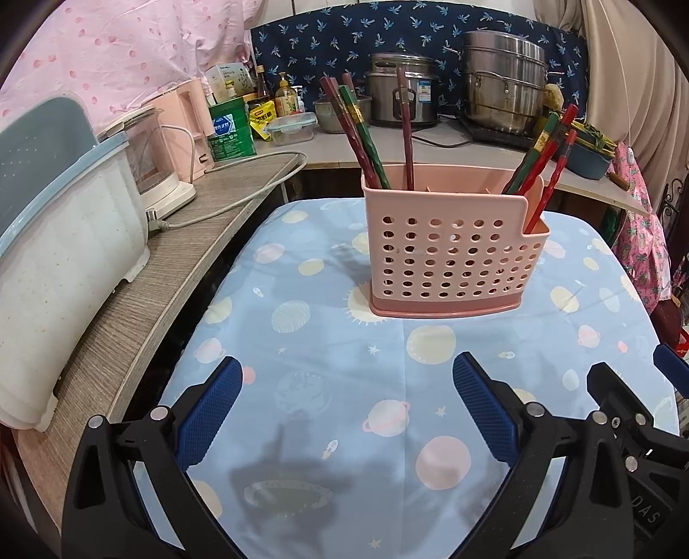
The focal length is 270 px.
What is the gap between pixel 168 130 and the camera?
0.401 meters

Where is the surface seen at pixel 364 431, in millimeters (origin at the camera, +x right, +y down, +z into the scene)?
(17, 131, 200)

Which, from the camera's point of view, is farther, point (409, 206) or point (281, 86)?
point (281, 86)

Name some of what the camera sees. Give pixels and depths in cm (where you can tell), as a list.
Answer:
- pink perforated utensil holder (448,254): 21.9 cm
- cable (260,192)
- blue planet-print tablecloth (345,344): 26.5 cm
- wooden side counter (181,258): 30.3 cm
- kettle (159,164): 45.6 cm

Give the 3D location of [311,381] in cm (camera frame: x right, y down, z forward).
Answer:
(-3.2, 9.8, 23.9)

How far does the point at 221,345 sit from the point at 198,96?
0.520 meters

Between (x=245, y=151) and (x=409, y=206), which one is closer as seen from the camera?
(x=409, y=206)

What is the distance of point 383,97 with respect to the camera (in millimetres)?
681

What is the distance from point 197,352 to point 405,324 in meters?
0.242

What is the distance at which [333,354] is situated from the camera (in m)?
0.258

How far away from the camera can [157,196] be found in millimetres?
400

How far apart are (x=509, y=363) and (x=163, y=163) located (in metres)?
0.704

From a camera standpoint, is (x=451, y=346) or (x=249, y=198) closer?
(x=451, y=346)

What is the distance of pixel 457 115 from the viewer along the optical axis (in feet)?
2.779

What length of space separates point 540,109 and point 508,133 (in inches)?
6.57

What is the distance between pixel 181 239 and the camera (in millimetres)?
341

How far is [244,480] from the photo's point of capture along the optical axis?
17.0cm

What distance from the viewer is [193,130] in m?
0.460
